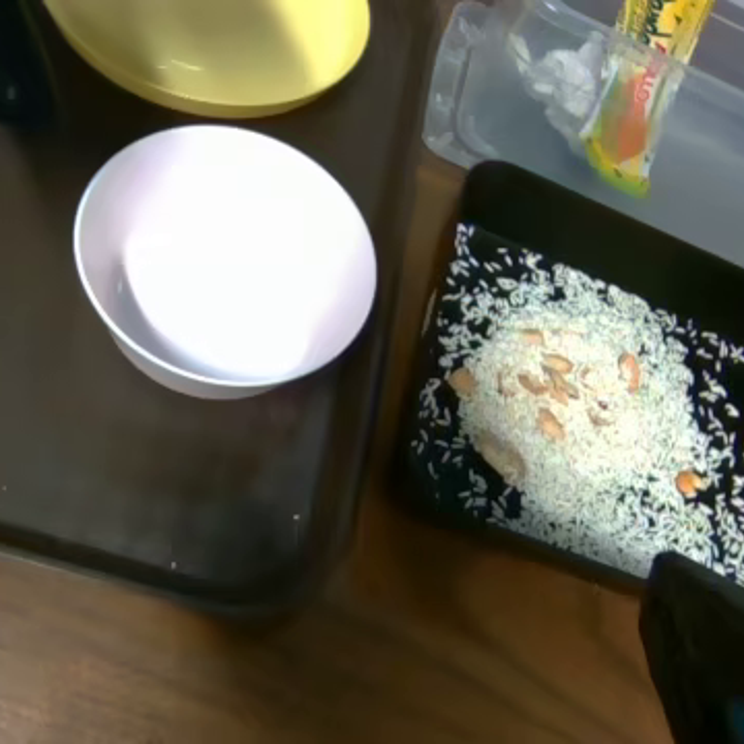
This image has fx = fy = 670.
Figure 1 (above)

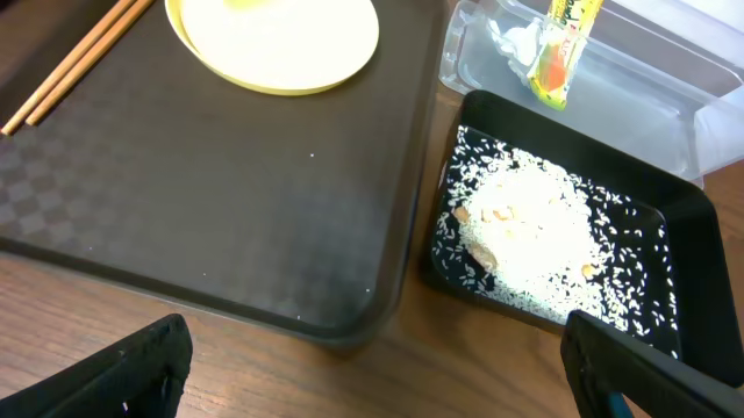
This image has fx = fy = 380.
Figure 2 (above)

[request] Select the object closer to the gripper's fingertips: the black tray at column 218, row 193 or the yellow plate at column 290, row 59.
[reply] the black tray
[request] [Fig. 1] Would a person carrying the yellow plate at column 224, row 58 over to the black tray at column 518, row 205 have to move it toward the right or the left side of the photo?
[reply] right
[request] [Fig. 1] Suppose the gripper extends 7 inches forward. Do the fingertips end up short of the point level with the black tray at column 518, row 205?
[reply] yes
